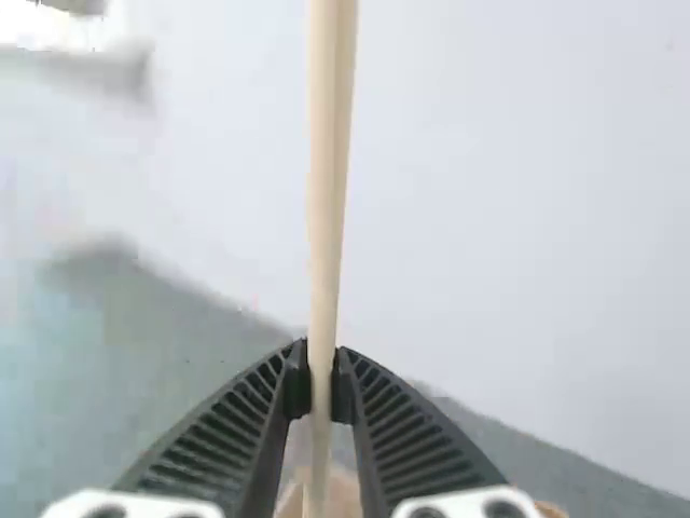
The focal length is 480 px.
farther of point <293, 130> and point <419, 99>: Point <293, 130>
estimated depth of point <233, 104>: 20.6 inches
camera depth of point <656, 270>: 15.4 inches
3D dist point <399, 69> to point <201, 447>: 15.6 inches
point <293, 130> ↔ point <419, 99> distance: 5.6 inches
